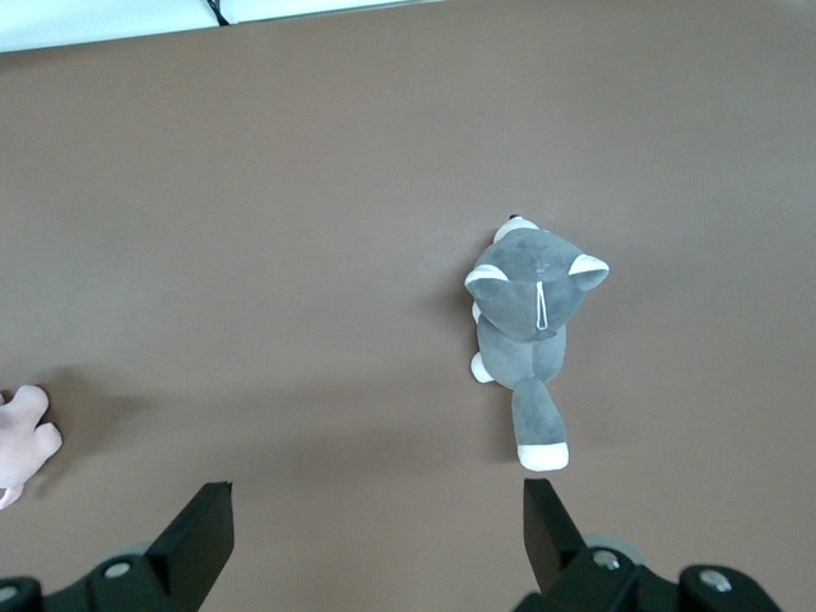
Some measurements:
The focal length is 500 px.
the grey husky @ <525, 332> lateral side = right
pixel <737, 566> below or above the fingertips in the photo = below
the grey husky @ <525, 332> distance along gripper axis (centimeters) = 33.8
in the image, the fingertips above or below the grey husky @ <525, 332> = below
